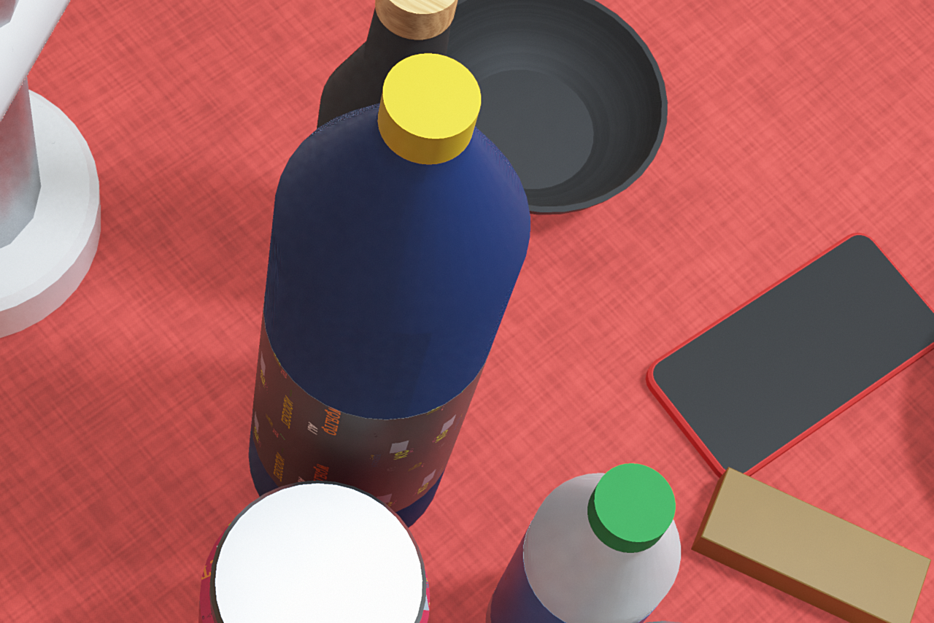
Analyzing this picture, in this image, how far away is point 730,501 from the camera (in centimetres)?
84.7

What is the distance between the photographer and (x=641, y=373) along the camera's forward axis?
35.00 inches

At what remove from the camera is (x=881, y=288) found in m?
0.92

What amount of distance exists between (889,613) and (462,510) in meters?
0.19

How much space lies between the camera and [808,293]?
0.91 meters

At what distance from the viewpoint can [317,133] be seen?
642 millimetres

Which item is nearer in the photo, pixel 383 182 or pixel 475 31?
pixel 383 182

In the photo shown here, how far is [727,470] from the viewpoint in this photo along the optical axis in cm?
85.3

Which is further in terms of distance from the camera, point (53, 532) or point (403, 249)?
point (53, 532)

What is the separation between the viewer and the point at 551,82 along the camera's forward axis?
94.6 centimetres

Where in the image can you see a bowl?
(562,95)

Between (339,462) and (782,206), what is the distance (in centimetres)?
30.9

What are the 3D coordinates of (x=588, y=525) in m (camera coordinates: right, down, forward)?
(0.045, 0.079, 0.696)

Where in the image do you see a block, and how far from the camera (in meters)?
(809,552), 0.842 meters

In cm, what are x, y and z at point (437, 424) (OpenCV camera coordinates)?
(-1.1, 4.3, 71.8)

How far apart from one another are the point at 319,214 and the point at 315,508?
0.475ft

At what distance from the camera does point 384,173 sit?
0.59m

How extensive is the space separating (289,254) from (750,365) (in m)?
0.33

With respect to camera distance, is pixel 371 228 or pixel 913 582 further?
pixel 913 582
